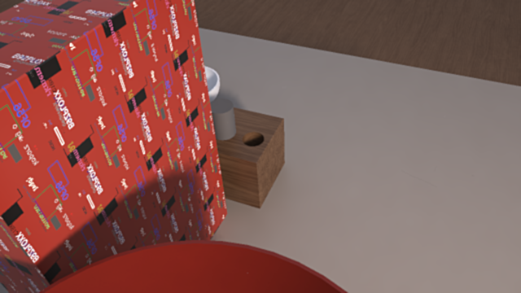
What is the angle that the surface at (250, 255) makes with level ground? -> 89 degrees
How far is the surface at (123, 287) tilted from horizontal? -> 87 degrees
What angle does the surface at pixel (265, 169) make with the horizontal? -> 90 degrees
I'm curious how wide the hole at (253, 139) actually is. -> 0.02 metres
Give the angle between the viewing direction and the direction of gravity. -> 48 degrees
